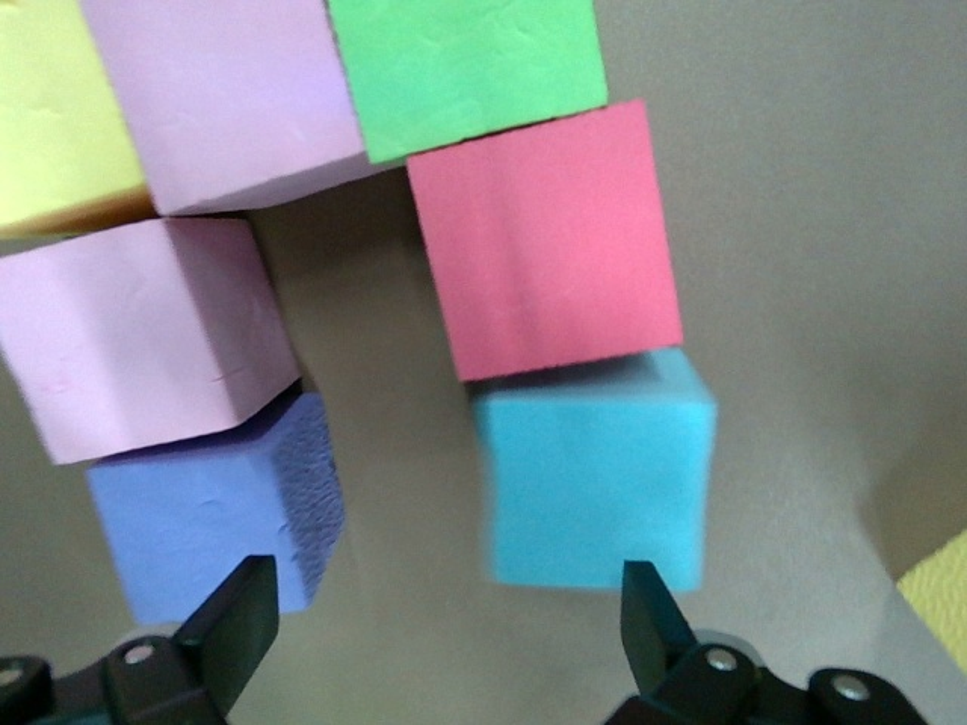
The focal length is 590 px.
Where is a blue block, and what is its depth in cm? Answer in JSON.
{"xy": [599, 446], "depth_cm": 15.5}
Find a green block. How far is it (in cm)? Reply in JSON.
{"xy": [444, 71], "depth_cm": 13.5}
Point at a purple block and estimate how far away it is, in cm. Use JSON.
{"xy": [230, 86], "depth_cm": 14.4}
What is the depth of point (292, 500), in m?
0.191
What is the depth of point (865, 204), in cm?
18.3
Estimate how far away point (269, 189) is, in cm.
16.6
